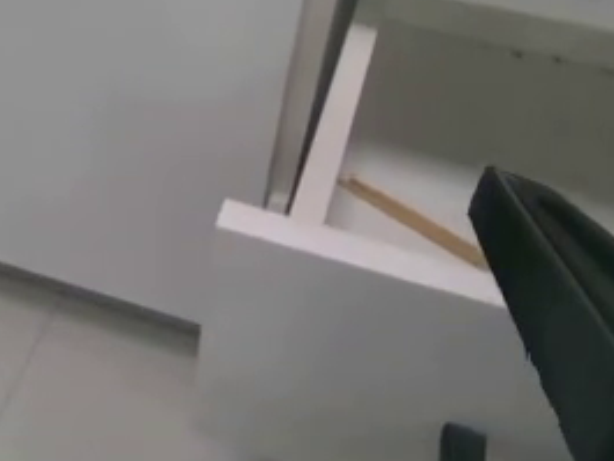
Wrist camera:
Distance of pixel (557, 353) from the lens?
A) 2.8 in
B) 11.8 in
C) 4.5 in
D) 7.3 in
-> C
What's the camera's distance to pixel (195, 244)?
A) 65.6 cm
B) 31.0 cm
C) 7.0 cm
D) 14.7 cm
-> A
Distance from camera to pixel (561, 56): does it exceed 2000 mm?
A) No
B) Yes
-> A
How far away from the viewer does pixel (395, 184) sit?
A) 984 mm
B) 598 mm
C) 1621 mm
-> B
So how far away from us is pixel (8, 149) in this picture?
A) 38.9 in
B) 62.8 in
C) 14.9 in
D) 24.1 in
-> D
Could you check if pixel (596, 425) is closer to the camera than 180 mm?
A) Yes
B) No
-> A
